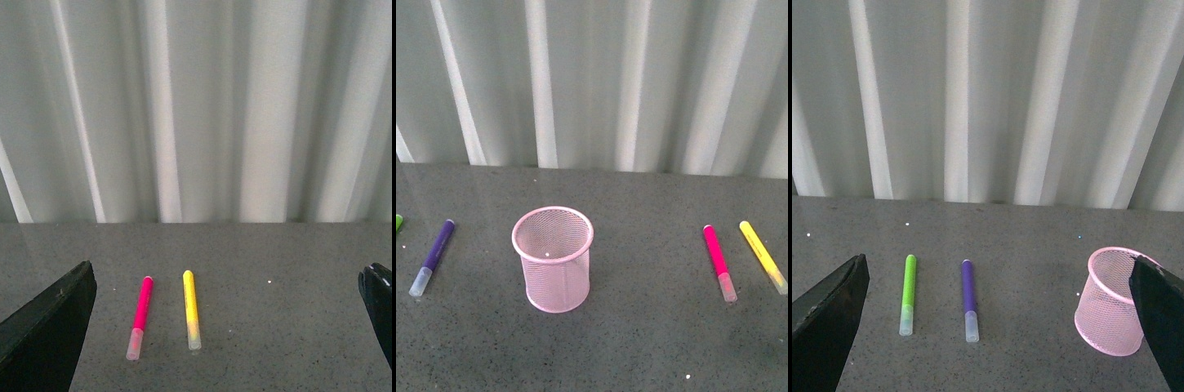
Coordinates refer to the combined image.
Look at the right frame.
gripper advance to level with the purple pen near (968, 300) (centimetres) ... 23.5
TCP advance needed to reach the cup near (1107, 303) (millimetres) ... 166
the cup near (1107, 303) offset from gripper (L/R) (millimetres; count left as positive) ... -141
